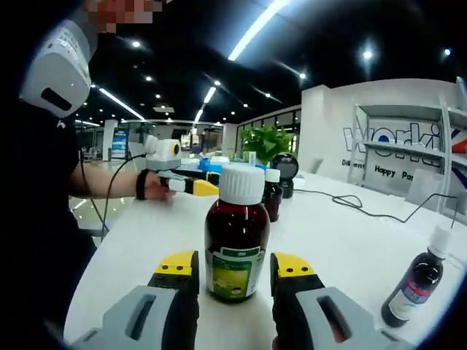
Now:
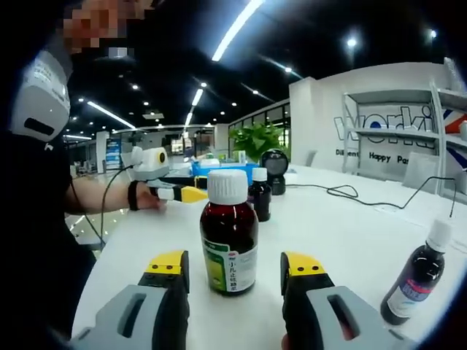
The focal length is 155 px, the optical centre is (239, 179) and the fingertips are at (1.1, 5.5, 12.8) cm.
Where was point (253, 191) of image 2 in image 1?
[265, 191]
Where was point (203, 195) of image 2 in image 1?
[215, 191]
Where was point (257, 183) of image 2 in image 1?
[269, 184]
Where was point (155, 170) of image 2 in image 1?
[167, 161]
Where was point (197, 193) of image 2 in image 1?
[209, 188]
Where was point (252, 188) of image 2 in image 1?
[265, 188]
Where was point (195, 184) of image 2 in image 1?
[207, 180]
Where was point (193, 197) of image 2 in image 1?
[204, 192]
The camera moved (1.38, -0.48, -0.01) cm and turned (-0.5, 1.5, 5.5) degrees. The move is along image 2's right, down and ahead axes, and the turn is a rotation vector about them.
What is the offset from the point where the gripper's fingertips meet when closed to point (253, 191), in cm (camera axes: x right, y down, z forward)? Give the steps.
In image 1: (265, 191)
Lens distortion: small
Corrected for the turn = (265, 191) rotated by (0.5, -1.5, -5.5) degrees = (262, 187)
Shift in x = 262 - 253 = 9 px, too small to triangulate
Depth by eye ≈ 28.0 cm
Right of the camera = (x - centre x) · depth / focal length = (253 - 239) · 28.0 / 155 = 2.5 cm
Down from the camera = (y - centre y) · depth / focal length = (191 - 179) · 28.0 / 155 = 2.2 cm
From the fingertips = (right, down, depth) - fingertips = (2.5, 2.2, 28.0) - (1.1, 5.5, 12.8) = (1.4, -3.3, 15.2) cm
Is that point where the fingertips would close? no
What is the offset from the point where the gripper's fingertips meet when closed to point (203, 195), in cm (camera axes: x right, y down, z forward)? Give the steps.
In image 1: (215, 191)
Lens distortion: small
Corrected for the turn = (215, 191) rotated by (0.5, -1.5, -5.5) degrees = (212, 192)
Shift in x = 212 - 203 = 9 px, too small to triangulate
Depth by eye ≈ 26.2 cm
Right of the camera ≈ -6.3 cm
Down from the camera ≈ 2.8 cm
From the fingertips = (right, down, depth) - fingertips = (-6.3, 2.8, 26.2) - (1.1, 5.5, 12.8) = (-7.4, -2.7, 13.4) cm
Is that point where the fingertips would close? no
